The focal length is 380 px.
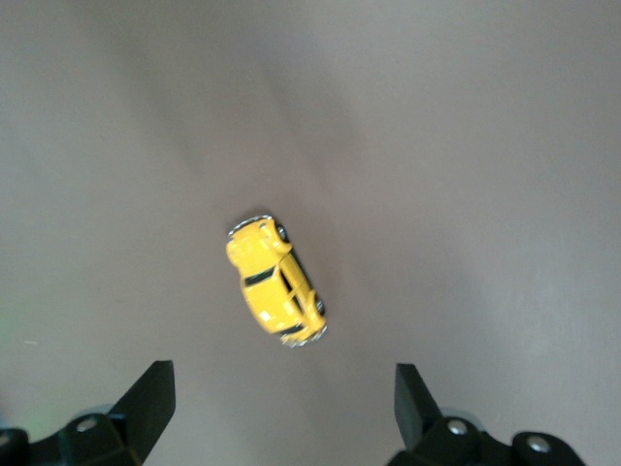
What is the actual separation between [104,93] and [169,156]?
2.84 inches

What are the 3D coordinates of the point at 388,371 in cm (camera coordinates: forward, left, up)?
(31.6, -6.4, -11.5)

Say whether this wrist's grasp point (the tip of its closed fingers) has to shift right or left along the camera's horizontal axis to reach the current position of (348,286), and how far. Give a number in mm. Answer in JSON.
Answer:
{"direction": "right", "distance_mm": 40}

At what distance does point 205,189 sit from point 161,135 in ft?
0.180

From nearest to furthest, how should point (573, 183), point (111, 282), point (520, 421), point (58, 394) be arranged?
point (573, 183)
point (520, 421)
point (111, 282)
point (58, 394)

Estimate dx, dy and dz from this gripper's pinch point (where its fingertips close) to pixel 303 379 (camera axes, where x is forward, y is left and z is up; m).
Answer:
(0.174, -0.002, -0.071)

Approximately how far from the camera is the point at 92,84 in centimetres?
29.9

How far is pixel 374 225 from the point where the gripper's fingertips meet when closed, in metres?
0.147

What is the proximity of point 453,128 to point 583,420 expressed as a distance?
0.816 ft

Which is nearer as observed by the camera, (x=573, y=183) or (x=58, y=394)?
(x=573, y=183)

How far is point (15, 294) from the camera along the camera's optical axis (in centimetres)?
38.9

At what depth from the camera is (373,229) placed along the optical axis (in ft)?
0.930

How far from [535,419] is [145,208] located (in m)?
0.367

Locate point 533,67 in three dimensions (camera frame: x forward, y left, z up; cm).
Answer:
(23.1, -13.7, 10.4)

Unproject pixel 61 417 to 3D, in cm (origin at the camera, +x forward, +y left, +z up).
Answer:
(43.0, 29.0, -21.2)

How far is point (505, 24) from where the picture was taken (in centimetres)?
22.7

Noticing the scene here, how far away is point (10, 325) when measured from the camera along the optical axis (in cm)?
40.4

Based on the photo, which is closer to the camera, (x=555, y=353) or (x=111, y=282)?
(x=555, y=353)

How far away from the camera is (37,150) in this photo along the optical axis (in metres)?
0.330

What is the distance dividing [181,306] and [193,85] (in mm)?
191

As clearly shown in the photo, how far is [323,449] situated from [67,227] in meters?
0.319

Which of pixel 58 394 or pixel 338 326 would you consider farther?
pixel 58 394

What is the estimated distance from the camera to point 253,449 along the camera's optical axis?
376 mm

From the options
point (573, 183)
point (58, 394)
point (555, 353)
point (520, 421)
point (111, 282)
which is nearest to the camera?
point (573, 183)

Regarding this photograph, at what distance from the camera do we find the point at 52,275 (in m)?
0.369

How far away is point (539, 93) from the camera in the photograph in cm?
23.4

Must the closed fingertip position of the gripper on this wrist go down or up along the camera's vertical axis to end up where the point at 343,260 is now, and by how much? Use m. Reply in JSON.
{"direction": "up", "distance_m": 0.039}
